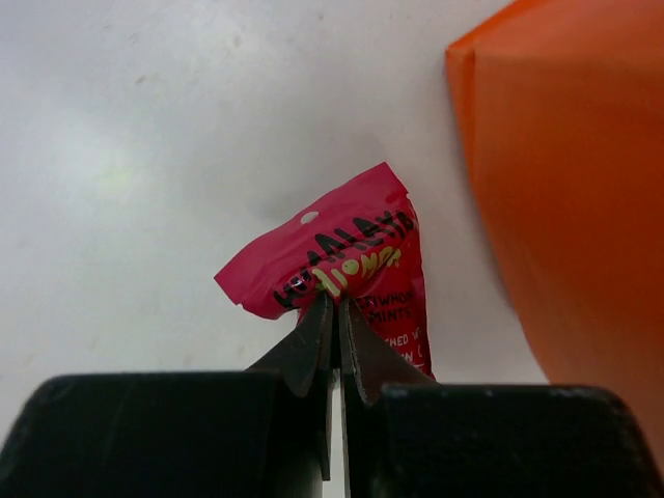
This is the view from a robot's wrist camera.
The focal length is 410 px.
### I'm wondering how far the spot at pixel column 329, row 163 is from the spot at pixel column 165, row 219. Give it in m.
0.086

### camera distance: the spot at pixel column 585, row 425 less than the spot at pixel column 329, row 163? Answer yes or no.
yes

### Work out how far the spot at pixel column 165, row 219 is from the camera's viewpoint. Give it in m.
0.203

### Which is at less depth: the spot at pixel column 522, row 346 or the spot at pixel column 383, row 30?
spot at pixel column 383, row 30

